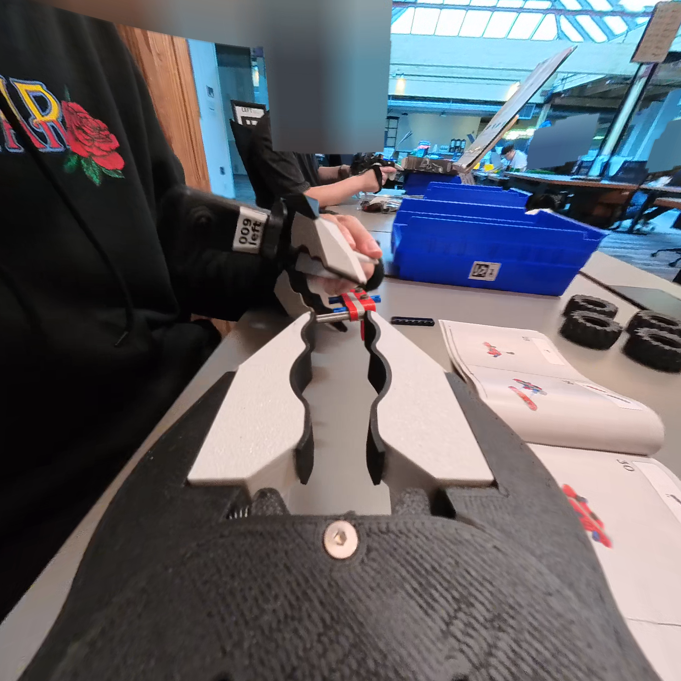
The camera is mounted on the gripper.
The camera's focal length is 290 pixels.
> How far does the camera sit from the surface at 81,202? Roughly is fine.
23 centimetres
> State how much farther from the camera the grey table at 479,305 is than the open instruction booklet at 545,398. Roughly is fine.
20 centimetres
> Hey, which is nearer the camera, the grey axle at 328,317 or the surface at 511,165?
the grey axle at 328,317
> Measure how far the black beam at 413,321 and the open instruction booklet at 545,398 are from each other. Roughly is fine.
17 centimetres
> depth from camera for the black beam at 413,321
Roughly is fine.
36 centimetres
